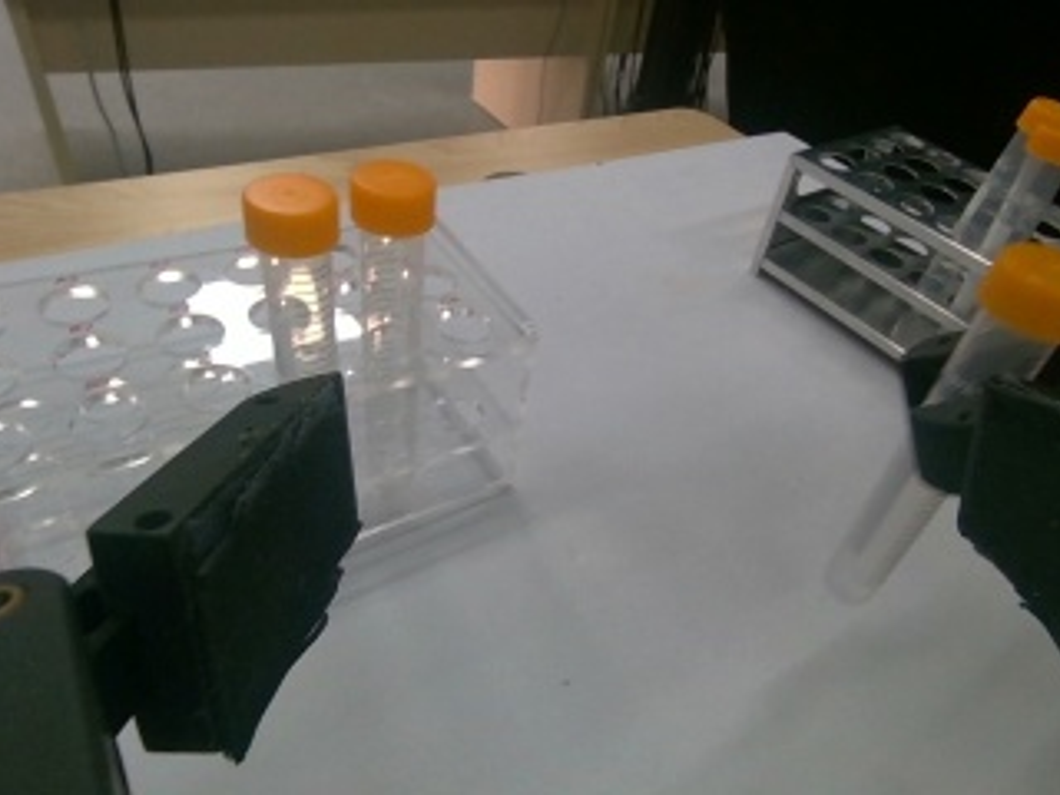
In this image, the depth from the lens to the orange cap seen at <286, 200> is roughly 0.16 metres.
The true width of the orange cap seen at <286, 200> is 0.02 metres.
